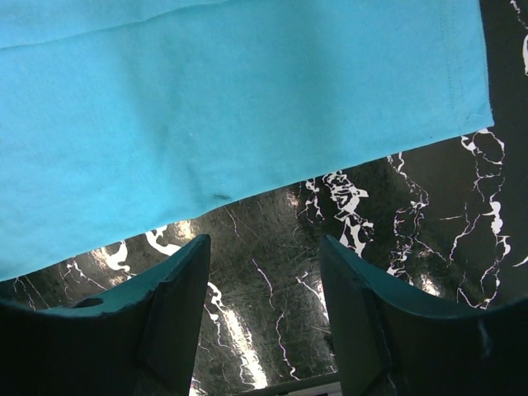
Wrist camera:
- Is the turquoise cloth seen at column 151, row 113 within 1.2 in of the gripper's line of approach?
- No.
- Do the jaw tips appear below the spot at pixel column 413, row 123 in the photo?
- Yes.
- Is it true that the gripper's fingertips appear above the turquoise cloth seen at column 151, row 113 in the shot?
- No.
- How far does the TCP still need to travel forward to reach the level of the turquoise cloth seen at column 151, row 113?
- 9.0 cm.
